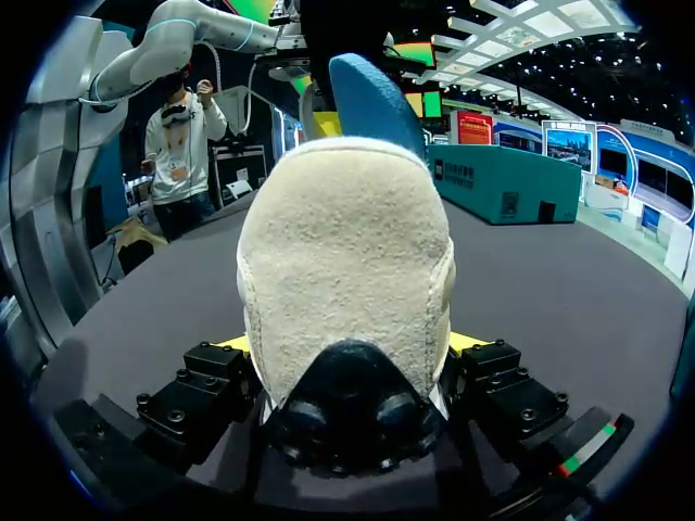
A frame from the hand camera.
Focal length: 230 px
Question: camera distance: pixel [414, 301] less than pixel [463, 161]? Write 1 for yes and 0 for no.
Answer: 1

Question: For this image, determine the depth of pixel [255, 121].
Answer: Approx. 4.014 m.

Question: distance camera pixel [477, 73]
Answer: Approx. 4.436 m.

